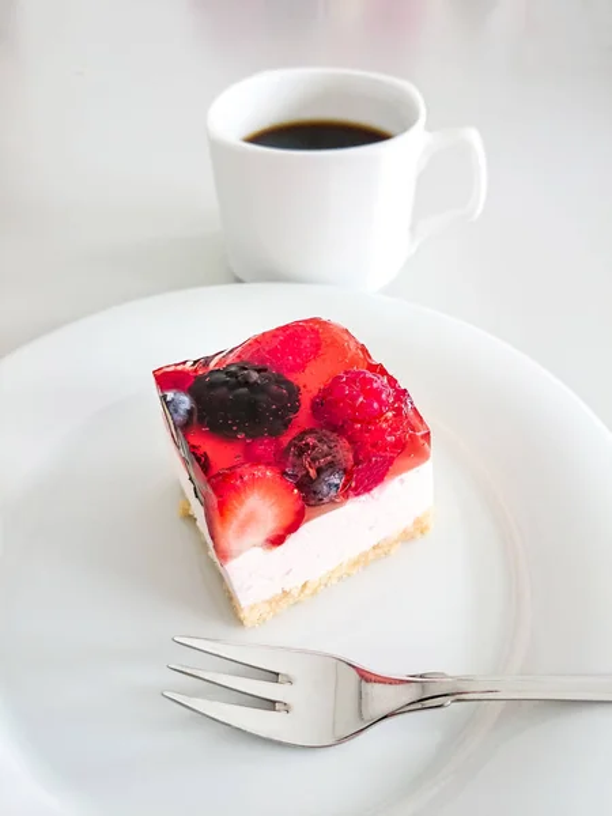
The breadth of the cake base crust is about 5 centimeters.
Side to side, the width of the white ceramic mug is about 8 centimeters.
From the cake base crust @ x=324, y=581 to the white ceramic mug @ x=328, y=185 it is 11 centimeters.
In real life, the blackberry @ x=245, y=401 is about 3 centimeters long.
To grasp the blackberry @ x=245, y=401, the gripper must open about 2 centimeters.
